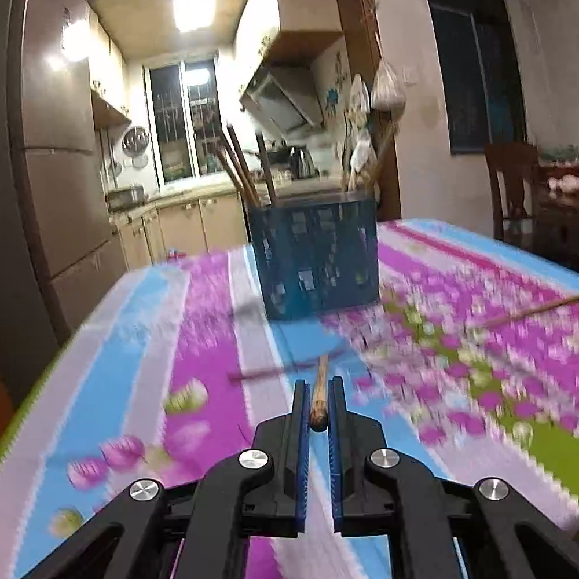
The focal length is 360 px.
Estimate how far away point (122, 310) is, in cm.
54.0
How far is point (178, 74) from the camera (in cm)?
299.2
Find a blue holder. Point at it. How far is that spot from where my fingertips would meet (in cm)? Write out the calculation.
Where the fingertips would meet: pixel (315, 388), depth ≈ 13.1 cm
Blue holder: pixel (315, 247), depth ≈ 40.5 cm
Ahead = object depth - fingertip depth = 40.5 - 13.1 = 27.4 cm
Right of the fingertips ≈ 0.0 cm
Down from the fingertips ≈ -8.9 cm
Distance = √(ahead² + right² + down²) = √(27.4² + 0.0² + (-8.9)²) = 28.8 cm
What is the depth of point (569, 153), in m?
1.676
